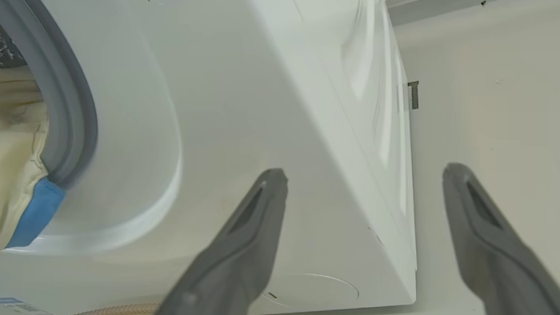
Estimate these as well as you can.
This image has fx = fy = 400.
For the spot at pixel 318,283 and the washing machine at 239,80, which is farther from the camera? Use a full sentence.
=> Of the spot at pixel 318,283 and the washing machine at 239,80, the more remote from the camera is the spot at pixel 318,283.
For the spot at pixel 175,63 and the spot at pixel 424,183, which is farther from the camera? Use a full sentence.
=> Of the spot at pixel 175,63 and the spot at pixel 424,183, the more remote from the camera is the spot at pixel 424,183.
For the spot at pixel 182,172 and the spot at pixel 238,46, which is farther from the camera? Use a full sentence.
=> Of the spot at pixel 182,172 and the spot at pixel 238,46, the more remote from the camera is the spot at pixel 182,172.
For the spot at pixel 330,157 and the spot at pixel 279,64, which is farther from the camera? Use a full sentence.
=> Of the spot at pixel 330,157 and the spot at pixel 279,64, the more remote from the camera is the spot at pixel 330,157.
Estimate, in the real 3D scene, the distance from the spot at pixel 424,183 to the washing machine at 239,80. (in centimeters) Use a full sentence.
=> As the crow flies, the spot at pixel 424,183 to the washing machine at 239,80 is 40.5 cm.
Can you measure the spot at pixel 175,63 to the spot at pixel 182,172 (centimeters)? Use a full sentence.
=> As the crow flies, the spot at pixel 175,63 to the spot at pixel 182,172 is 9.9 cm.
